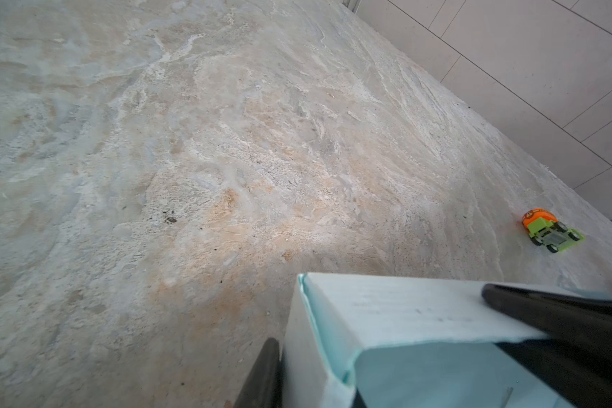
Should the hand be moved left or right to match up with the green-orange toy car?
right
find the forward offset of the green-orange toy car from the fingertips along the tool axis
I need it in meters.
0.180 m
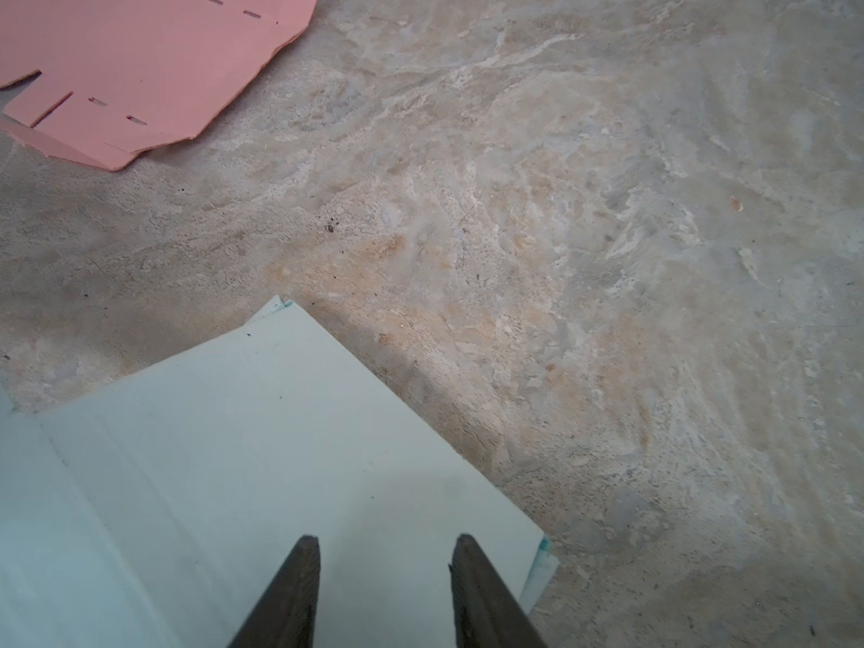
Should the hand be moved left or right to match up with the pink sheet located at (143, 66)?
left
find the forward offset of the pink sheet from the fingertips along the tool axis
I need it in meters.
0.321 m
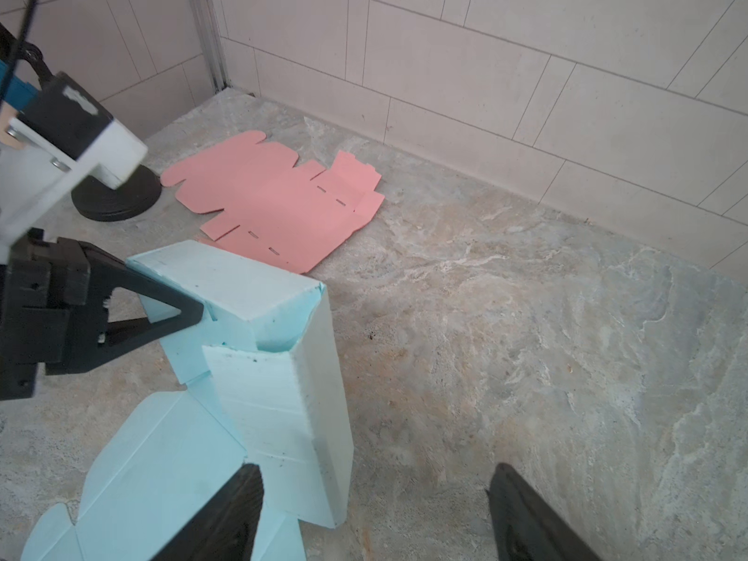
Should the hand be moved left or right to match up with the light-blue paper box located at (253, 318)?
left
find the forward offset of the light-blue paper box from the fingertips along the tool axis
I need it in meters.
0.046 m
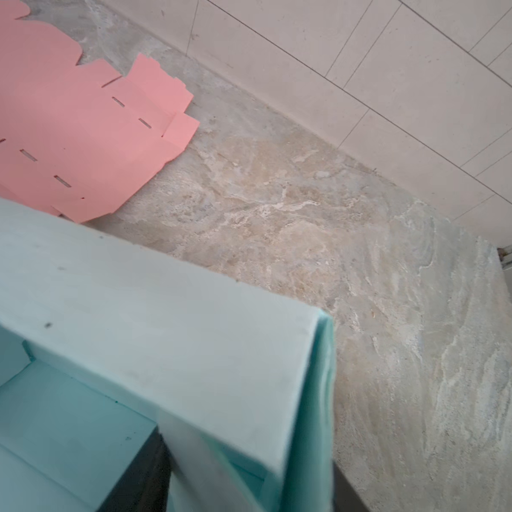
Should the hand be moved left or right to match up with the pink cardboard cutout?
left
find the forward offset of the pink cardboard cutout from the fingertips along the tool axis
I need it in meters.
0.324 m
